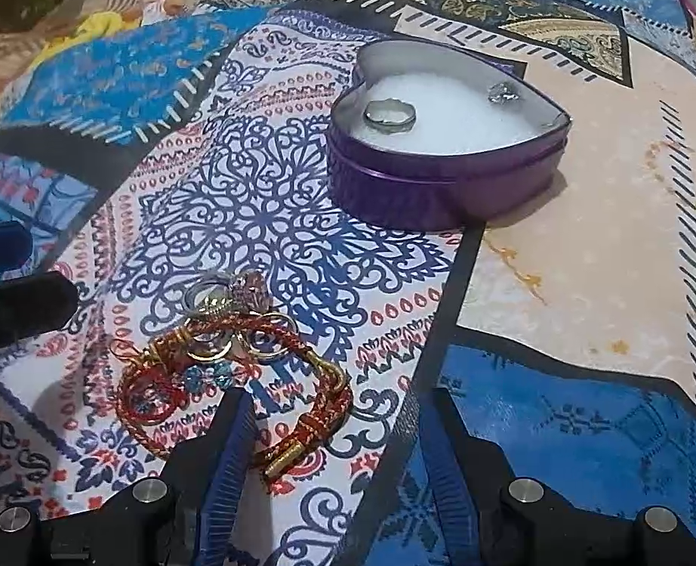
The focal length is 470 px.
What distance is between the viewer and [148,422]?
0.127 m

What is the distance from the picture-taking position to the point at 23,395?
0.428 feet

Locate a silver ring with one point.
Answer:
[389, 115]

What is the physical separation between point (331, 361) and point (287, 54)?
0.661ft

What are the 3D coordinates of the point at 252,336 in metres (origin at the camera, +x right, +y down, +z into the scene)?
(-0.030, 0.017, 0.145)

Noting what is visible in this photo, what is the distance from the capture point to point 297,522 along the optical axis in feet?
0.332

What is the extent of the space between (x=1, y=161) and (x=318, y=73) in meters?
0.188

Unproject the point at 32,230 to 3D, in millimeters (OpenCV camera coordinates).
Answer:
(-151, -26, 186)

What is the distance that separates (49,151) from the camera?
0.208m

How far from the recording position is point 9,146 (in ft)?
0.704

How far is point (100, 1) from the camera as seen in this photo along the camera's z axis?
86.6 centimetres

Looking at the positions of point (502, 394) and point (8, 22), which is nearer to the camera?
point (502, 394)

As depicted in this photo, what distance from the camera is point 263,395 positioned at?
13.1cm

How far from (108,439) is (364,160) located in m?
0.123

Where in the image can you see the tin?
(445, 143)

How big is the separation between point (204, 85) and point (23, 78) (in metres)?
0.239

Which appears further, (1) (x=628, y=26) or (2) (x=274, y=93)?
(1) (x=628, y=26)

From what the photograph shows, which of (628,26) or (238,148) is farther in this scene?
(628,26)

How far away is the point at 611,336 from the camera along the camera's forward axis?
140mm
